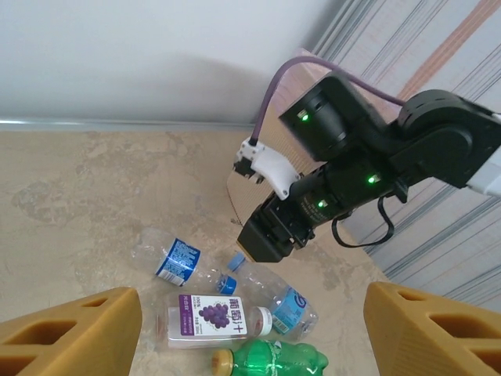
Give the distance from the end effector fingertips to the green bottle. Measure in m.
The green bottle is 0.332 m away.
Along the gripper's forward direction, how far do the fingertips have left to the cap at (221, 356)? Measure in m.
0.167 m or so.
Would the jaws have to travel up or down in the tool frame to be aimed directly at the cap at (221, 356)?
Go down.
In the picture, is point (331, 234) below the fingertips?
No.
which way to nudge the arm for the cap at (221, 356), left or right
Left.
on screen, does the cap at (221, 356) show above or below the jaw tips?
In the picture, the cap at (221, 356) is below the jaw tips.
